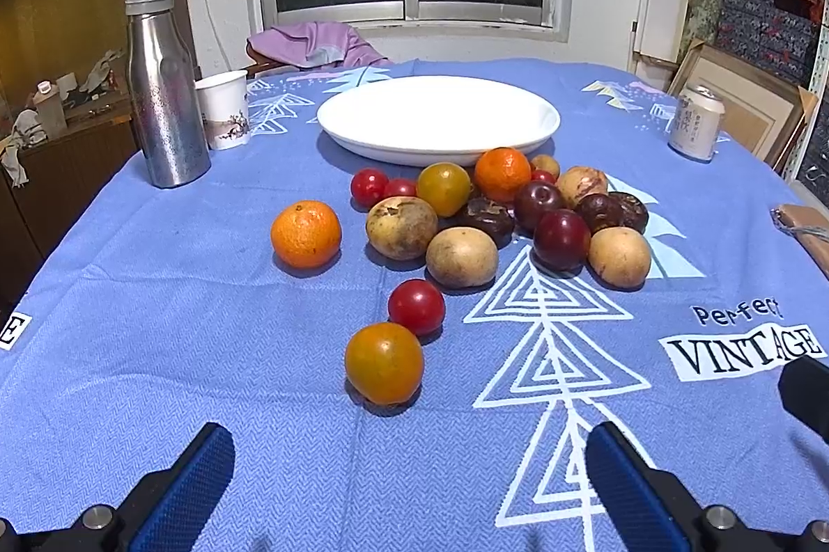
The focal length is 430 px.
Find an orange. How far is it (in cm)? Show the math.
Pixel: (304, 234)
Endpoints: (270, 234), (341, 234)
Span in the image = 341 − 270 = 71 px
Actual span ≈ 4.6 cm
Distance from the camera = focal length × actual span ÷ span in the image = 430 × 4.6 ÷ 71 = 27.9 cm
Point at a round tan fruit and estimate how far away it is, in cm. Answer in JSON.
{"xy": [618, 250], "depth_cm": 25.1}
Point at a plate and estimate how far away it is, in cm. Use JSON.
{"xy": [416, 121], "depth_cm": 45.6}
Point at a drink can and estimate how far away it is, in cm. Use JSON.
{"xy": [695, 124], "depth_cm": 40.1}
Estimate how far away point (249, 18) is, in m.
1.190
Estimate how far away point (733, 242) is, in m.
0.303
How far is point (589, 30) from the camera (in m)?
1.274
